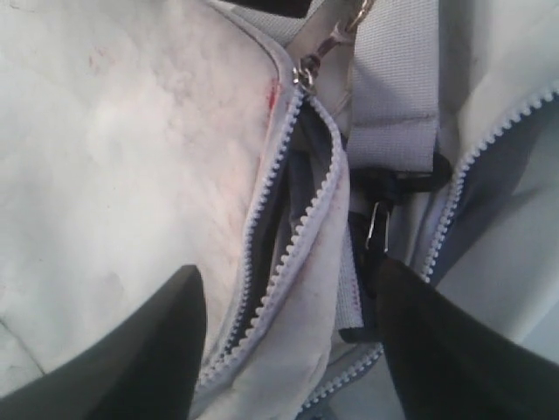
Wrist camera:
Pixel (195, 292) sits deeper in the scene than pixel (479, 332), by 2.7 cm.
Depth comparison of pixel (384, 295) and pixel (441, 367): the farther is pixel (384, 295).
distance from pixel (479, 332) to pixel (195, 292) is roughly 6.4 cm
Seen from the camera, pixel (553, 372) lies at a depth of 6.6 cm.
